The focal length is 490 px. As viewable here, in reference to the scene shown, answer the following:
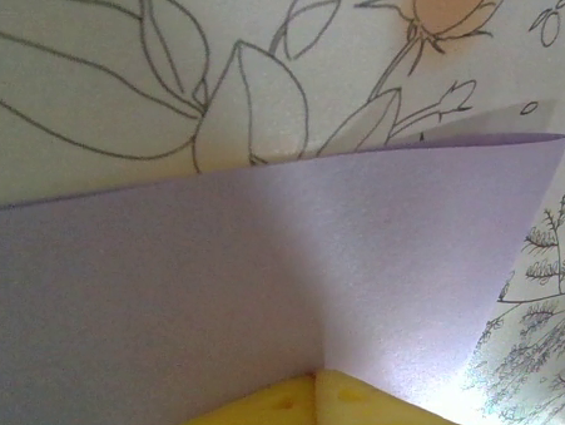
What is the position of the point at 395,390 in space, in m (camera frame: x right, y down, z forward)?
(0.026, 0.041, 0.111)

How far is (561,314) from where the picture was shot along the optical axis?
5.80 inches

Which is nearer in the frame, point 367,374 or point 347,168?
point 347,168

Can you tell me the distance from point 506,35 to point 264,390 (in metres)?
0.069

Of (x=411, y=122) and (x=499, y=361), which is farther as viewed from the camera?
(x=499, y=361)

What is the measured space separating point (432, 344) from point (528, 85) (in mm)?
59

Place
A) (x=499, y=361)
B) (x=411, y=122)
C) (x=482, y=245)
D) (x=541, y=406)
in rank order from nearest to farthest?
1. (x=411, y=122)
2. (x=482, y=245)
3. (x=499, y=361)
4. (x=541, y=406)

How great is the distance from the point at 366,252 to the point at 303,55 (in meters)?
0.036

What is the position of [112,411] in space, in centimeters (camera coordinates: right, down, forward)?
(-2.4, 2.8, 6.9)

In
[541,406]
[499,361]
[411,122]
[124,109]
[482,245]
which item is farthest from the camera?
[541,406]

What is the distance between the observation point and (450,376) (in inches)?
4.84

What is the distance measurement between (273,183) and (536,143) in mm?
56

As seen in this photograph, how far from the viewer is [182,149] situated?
0.055m

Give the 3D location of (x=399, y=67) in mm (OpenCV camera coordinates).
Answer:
(16, -20, 65)

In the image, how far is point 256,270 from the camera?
7.0 cm

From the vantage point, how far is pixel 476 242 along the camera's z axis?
0.096m

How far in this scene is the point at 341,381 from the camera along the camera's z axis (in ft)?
0.279

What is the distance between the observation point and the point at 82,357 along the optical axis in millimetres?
62

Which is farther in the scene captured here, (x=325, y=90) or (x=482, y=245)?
(x=482, y=245)

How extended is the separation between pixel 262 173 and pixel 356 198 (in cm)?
1.7

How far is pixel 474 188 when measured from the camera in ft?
0.283

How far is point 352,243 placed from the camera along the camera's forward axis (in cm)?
7.7

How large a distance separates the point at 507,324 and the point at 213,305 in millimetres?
94
